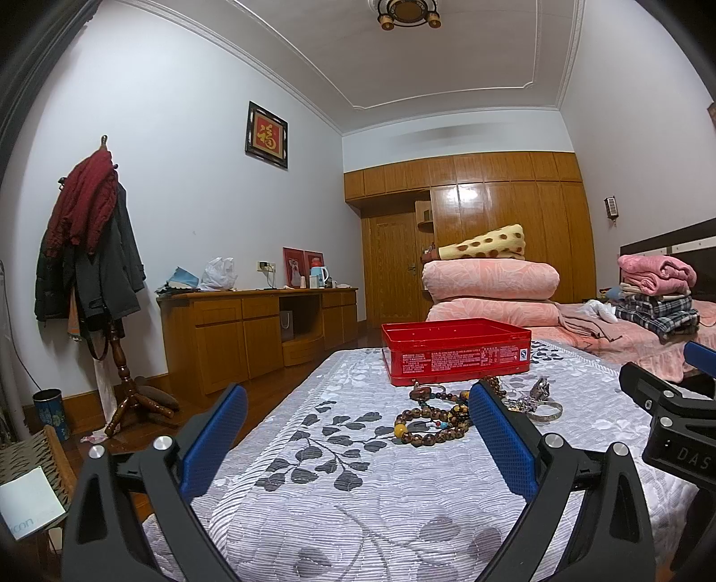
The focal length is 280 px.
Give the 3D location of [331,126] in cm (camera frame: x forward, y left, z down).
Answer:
(359.3, 41.0, -274.0)

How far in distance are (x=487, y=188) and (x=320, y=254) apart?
2.40m

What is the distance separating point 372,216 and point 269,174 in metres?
2.20

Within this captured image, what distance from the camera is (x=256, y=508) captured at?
14.0 cm

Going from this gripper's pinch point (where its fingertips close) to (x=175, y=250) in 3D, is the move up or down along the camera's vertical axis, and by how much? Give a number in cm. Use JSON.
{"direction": "up", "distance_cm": 42.5}

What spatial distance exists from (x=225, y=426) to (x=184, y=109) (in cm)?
252.4

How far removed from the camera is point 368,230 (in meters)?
4.43

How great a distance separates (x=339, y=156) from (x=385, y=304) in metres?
2.47

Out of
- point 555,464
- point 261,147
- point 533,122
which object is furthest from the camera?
point 533,122

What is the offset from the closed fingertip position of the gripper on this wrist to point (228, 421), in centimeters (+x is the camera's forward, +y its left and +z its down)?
(-4.3, 4.8, 0.8)

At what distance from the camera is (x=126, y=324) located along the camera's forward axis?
1289mm

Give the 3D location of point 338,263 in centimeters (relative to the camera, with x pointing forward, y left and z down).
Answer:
(379.5, 26.4, -57.5)

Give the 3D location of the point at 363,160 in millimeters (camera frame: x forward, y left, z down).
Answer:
(3859, -80, -2246)

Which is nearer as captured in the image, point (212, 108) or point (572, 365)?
point (572, 365)

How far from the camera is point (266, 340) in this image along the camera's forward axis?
1889 millimetres

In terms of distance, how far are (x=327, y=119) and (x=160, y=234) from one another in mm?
3123

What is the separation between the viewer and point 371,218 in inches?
172.89

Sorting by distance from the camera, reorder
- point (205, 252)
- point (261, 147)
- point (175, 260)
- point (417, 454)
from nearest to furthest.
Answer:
point (417, 454)
point (175, 260)
point (205, 252)
point (261, 147)

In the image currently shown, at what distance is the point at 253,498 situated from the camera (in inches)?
5.92

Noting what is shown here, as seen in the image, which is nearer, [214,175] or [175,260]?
[175,260]

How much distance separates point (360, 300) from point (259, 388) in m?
2.84

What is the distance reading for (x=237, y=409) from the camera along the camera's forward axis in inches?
3.78

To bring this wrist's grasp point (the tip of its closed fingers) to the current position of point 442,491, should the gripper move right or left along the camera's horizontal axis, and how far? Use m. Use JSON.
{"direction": "right", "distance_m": 0.060}

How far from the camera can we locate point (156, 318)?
150.4 cm

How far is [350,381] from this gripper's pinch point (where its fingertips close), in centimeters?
30.8

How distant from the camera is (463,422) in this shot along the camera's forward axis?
24.6 cm

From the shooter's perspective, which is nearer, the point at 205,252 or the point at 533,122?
the point at 205,252
